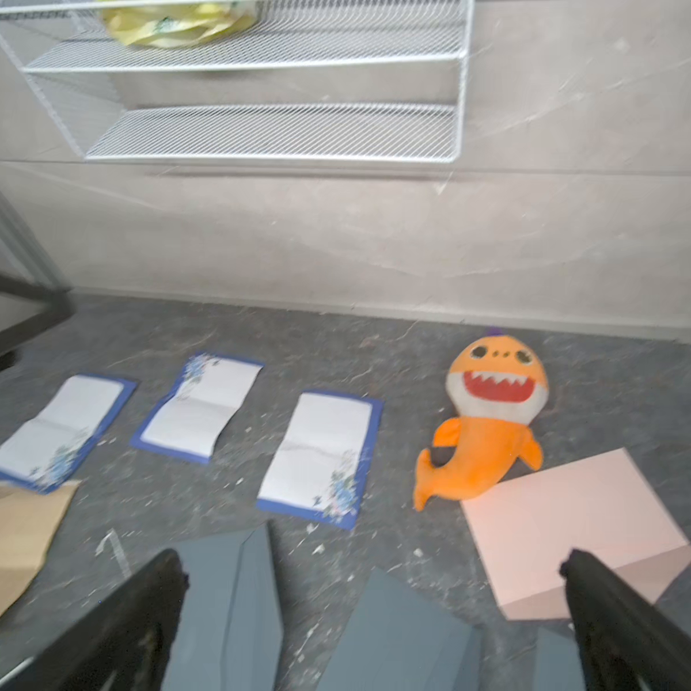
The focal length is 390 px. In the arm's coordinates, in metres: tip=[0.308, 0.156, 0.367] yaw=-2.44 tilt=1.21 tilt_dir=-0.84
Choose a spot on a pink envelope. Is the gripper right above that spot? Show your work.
Pink envelope: at (573, 520)
Where the gripper would land: (408, 685)
Gap right in the picture ≈ 0.193 m
Gap up in the picture ≈ 0.137 m
Picture right, in the arm's axes = (cos(yaw), sin(yaw)) = (cos(-2.44), sin(-2.44)) = (-0.764, -0.645)
Picture up, in the arm's axes = (-sin(yaw), cos(yaw)) = (0.645, -0.764)
Move = gap right × picture right + gap up × picture up = 0.193 × (-0.764, -0.645) + 0.137 × (0.645, -0.764) = (-0.059, -0.229) m
Target = tip + move = (0.308, 0.156) + (-0.059, -0.229) = (0.249, -0.073) m
Distance to move = √((-0.059)² + (-0.229)²) = 0.236 m
Lined up (within 0.02 m)? 0.236 ≥ 0.02, so no
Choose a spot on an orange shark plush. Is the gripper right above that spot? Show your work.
Orange shark plush: at (494, 419)
Where the gripper would land: (408, 685)
Gap right in the picture ≈ 0.108 m
Gap up in the picture ≈ 0.218 m
Picture right, in the arm's axes = (cos(yaw), sin(yaw)) = (cos(-2.44), sin(-2.44)) = (-0.764, -0.645)
Picture up, in the arm's axes = (-sin(yaw), cos(yaw)) = (0.645, -0.764)
Move = gap right × picture right + gap up × picture up = 0.108 × (-0.764, -0.645) + 0.218 × (0.645, -0.764) = (0.058, -0.236) m
Target = tip + move = (0.308, 0.156) + (0.058, -0.236) = (0.366, -0.080) m
Distance to move = √(0.058² + (-0.236)²) = 0.243 m
Lined up (within 0.02 m)? 0.243 ≥ 0.02, so no
